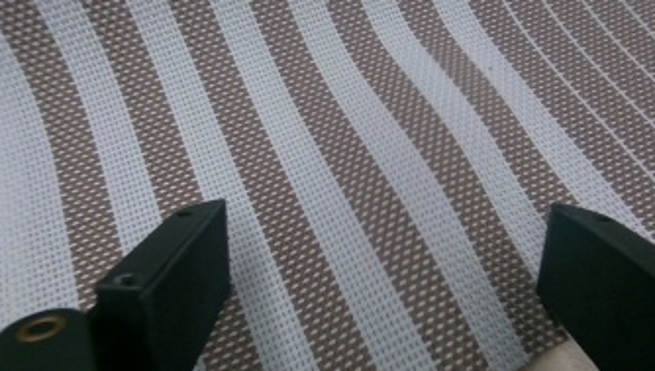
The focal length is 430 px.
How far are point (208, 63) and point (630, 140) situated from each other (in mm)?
127

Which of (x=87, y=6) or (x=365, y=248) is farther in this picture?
(x=87, y=6)

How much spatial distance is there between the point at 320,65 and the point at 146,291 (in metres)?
0.089

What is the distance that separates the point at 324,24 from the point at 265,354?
10.5cm

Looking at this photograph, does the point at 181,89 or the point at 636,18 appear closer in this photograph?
the point at 181,89

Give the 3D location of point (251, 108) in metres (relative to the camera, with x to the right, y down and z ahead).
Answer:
(-0.020, -0.021, 0.117)

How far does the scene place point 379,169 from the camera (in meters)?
0.105

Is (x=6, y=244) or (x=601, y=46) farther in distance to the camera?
(x=601, y=46)

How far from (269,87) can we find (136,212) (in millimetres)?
49

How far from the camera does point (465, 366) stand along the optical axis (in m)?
0.098

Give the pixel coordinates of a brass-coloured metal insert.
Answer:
(44, 330)

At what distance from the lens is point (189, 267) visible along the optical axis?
71 mm

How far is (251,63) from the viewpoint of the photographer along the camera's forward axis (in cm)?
12.7

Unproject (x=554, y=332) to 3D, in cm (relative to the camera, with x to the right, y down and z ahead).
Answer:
(5.5, 3.6, 10.1)

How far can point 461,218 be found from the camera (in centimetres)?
9.9

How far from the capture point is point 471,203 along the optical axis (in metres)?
0.100

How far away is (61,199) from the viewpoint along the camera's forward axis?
10.2 centimetres

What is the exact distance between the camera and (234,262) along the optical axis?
0.095 m
